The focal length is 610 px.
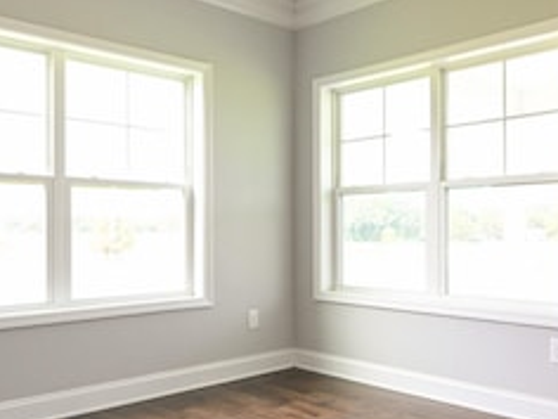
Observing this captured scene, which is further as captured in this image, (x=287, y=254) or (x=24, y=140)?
(x=287, y=254)

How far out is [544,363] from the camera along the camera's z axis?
3.11m

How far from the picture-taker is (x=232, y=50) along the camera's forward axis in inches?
168

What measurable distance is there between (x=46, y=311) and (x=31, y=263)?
28cm

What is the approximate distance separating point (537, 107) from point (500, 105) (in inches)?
9.5

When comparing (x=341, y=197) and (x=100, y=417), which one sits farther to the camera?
(x=341, y=197)

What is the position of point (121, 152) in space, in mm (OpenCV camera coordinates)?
(-958, -341, 3856)

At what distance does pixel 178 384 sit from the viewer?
389cm

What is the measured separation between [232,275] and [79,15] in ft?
6.15

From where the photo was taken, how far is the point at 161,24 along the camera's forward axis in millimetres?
3916

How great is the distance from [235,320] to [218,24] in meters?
2.02

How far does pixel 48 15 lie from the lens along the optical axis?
3.45 meters

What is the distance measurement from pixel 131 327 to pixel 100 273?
377 millimetres

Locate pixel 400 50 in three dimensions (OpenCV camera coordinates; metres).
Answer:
(0.79, -1.00, 3.90)

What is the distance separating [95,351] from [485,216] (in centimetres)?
242

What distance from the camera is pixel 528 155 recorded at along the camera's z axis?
10.9ft

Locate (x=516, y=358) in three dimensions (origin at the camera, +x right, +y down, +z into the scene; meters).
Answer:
(1.32, 0.83, 3.23)

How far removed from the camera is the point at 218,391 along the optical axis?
388cm

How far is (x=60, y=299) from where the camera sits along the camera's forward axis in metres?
3.51

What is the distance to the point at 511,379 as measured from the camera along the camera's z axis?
3.25 metres

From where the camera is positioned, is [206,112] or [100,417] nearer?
[100,417]
